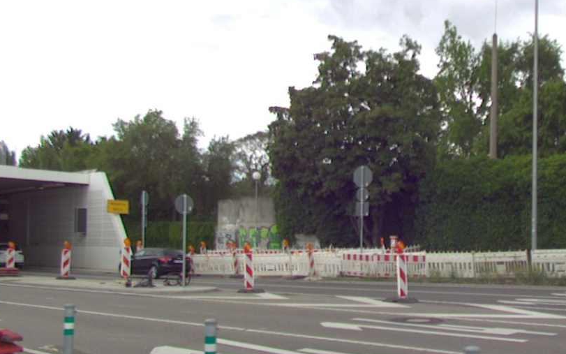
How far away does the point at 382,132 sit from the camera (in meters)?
32.9

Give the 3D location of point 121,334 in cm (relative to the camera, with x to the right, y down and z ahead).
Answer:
(-268, 258, 1198)

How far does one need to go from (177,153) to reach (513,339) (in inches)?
1864

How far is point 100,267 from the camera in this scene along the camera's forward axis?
45705 mm

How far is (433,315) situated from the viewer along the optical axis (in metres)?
13.9

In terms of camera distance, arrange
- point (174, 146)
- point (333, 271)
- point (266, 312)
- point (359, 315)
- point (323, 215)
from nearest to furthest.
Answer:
point (359, 315)
point (266, 312)
point (333, 271)
point (323, 215)
point (174, 146)

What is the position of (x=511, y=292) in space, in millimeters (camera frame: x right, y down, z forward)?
(7408, 3588, 21618)

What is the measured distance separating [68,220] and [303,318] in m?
38.8

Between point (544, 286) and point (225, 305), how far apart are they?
36.2 ft

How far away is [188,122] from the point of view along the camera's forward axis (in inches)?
2370

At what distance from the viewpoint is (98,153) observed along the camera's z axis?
2873 inches

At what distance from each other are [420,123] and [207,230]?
79.7 ft

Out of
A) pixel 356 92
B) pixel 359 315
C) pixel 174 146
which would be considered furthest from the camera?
pixel 174 146

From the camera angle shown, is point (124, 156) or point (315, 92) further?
point (124, 156)

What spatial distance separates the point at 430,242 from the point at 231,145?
2868 centimetres

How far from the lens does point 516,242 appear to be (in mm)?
31691

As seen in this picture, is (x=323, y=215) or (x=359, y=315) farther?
(x=323, y=215)

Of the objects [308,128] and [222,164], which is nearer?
[308,128]

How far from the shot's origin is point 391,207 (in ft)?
124

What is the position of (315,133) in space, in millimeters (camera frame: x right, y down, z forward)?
(1632, -2015, 33149)

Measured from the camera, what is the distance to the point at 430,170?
3434 cm

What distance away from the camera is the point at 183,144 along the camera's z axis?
2353 inches

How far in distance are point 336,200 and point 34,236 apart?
27063mm
